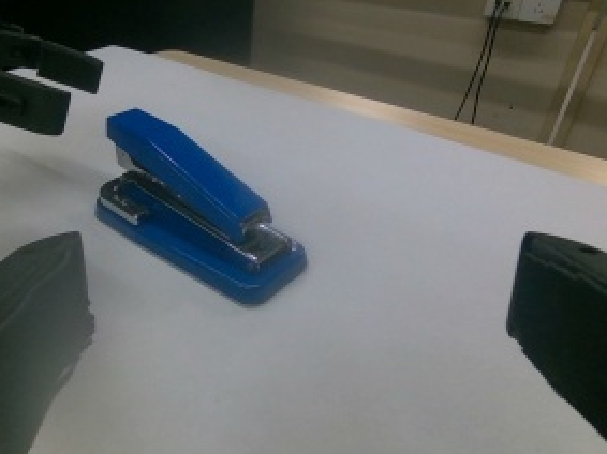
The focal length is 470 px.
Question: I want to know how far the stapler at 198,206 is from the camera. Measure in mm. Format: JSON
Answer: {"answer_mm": 233}

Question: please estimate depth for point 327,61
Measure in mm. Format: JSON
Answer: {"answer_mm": 1591}

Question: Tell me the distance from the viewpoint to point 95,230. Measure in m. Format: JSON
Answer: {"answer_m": 0.26}

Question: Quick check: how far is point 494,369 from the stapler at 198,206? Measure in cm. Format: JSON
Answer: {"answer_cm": 15}

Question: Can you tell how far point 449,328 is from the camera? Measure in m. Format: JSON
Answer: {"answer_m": 0.22}

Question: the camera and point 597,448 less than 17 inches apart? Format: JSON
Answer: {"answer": true}

